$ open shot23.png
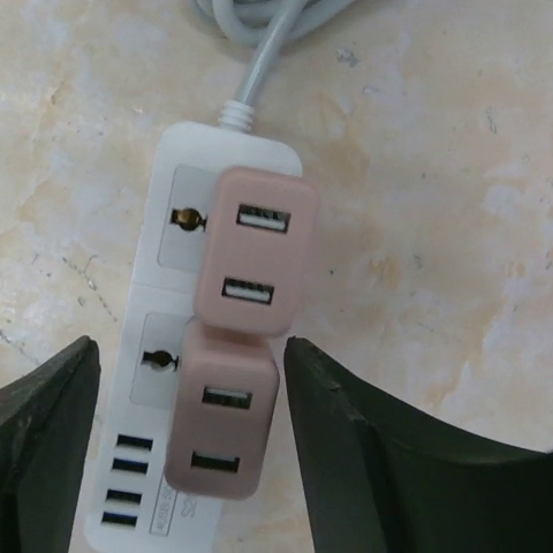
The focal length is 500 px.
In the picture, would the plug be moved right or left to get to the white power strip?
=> left
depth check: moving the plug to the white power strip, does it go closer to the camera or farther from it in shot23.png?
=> farther
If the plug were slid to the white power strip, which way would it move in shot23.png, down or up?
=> down
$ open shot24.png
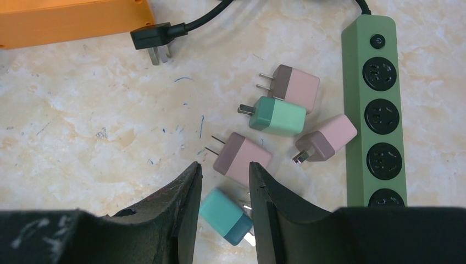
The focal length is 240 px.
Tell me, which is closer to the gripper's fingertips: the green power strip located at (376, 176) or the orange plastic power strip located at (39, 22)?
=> the green power strip
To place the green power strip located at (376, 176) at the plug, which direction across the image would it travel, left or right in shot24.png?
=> left
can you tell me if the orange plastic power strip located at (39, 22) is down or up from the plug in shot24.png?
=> up
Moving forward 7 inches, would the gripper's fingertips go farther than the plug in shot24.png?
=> yes
